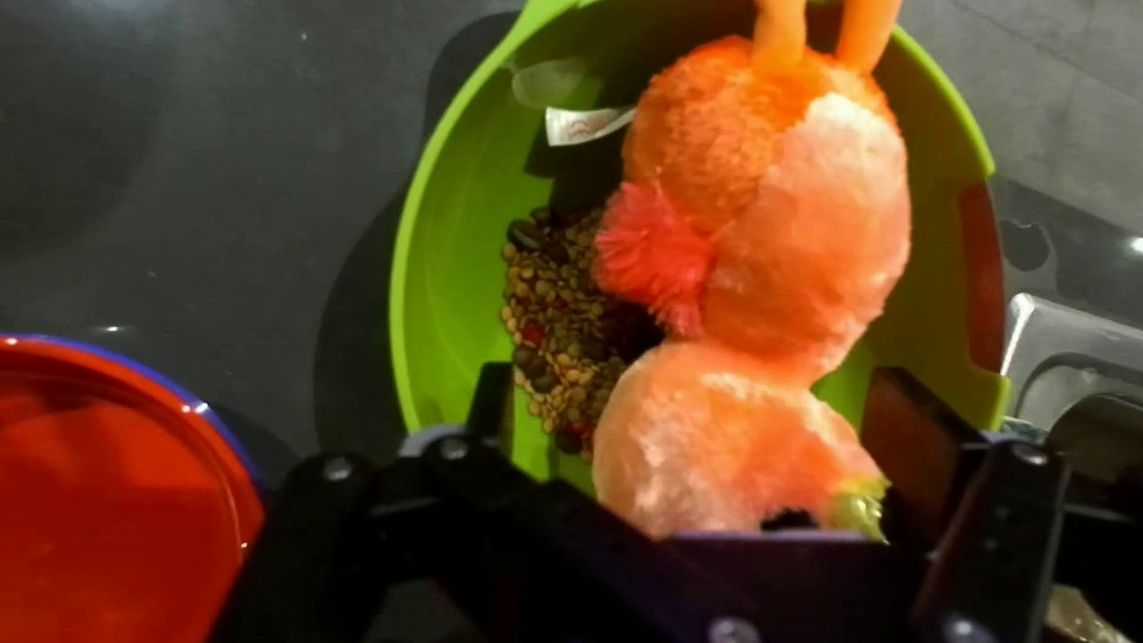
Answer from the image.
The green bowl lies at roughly 0.213m from the camera.
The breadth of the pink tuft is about 0.035m.
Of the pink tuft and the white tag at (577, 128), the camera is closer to the pink tuft.
